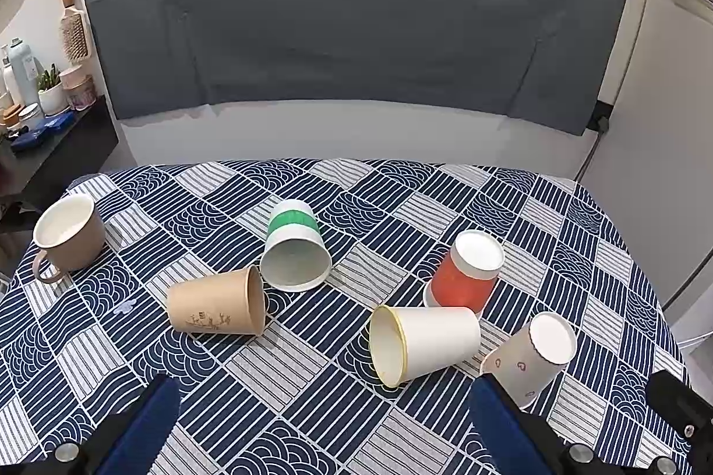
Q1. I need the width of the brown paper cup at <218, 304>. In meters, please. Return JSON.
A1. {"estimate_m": 0.054}

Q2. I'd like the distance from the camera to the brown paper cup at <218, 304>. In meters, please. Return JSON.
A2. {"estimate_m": 0.310}

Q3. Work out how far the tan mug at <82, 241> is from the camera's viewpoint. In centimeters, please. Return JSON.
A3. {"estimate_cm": 36.5}

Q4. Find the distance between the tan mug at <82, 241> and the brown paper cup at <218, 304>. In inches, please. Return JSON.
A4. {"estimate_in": 8.6}

